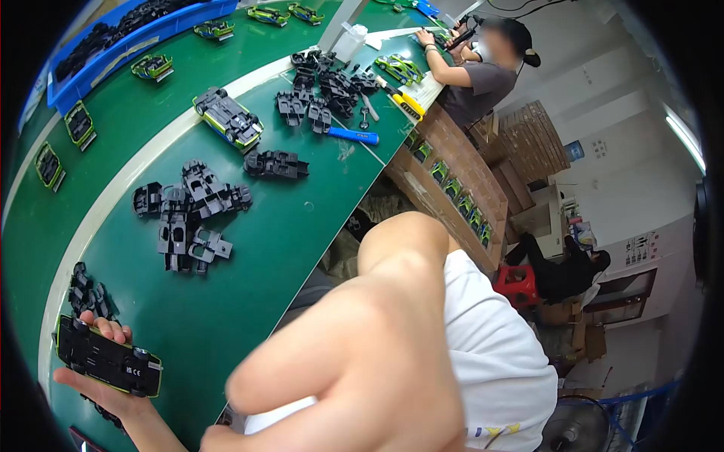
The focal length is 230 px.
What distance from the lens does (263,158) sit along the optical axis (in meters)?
0.306

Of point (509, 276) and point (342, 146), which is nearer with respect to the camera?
point (342, 146)

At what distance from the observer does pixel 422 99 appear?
23.63 inches

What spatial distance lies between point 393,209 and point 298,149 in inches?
18.85

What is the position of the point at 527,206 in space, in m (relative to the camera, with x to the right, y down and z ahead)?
(1.871, -0.304, 1.997)

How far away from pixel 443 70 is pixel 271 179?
78.7cm

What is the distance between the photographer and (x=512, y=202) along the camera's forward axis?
6.879 ft

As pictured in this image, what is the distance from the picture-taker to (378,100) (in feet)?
1.636

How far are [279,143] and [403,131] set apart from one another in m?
0.302

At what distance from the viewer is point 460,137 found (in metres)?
0.917

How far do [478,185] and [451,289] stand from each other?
0.828 m

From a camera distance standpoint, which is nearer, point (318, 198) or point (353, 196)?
point (318, 198)

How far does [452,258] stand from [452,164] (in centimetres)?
71.5

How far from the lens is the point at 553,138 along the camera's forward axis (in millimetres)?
1371

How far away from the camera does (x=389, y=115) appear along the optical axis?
49.9 centimetres

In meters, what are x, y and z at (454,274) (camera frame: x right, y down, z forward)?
(0.105, 0.042, 0.227)

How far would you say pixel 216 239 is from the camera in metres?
0.259

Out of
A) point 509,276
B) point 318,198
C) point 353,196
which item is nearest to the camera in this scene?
point 318,198

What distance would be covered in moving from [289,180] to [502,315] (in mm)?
334

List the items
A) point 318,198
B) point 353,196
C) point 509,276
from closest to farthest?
point 318,198, point 353,196, point 509,276

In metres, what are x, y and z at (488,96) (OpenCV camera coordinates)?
(0.568, -0.590, 0.733)

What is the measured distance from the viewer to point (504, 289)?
1.729 m
